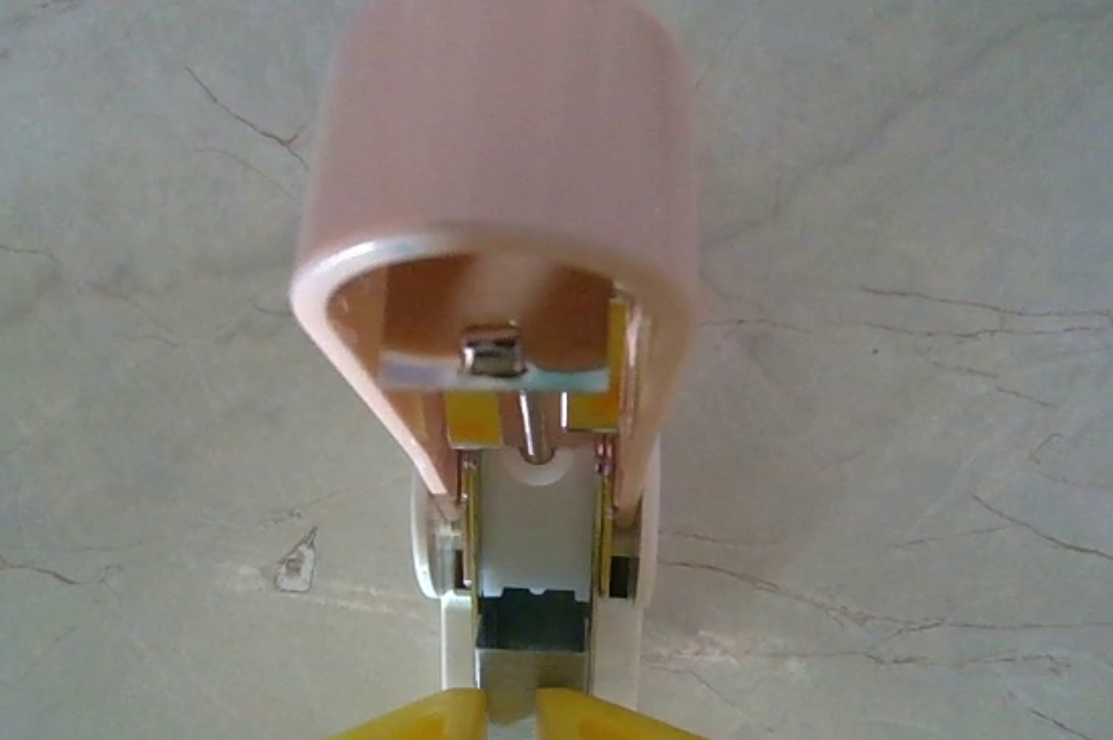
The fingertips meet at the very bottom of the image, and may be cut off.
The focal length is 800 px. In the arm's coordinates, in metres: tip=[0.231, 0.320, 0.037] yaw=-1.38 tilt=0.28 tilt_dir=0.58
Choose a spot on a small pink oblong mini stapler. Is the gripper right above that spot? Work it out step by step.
Small pink oblong mini stapler: at (496, 275)
Spot straight below the gripper: (512, 702)
Error right in the picture ≈ 0.003 m
Error up in the picture ≈ 0.052 m
Picture right, in the arm's axes = (cos(yaw), sin(yaw)) = (cos(-1.38), sin(-1.38)) = (0.190, -0.982)
Picture up, in the arm's axes = (-sin(yaw), cos(yaw)) = (0.982, 0.190)
Move = error right × picture right + error up × picture up = 0.003 × (0.190, -0.982) + 0.052 × (0.982, 0.190) = (0.052, 0.007) m
New position = tip + move = (0.231, 0.320) + (0.052, 0.007) = (0.283, 0.327) m
Length of the move = √(0.052² + 0.007²) = 0.052 m
Lined up (within 0.02 m)? 0.052 ≥ 0.02, so no
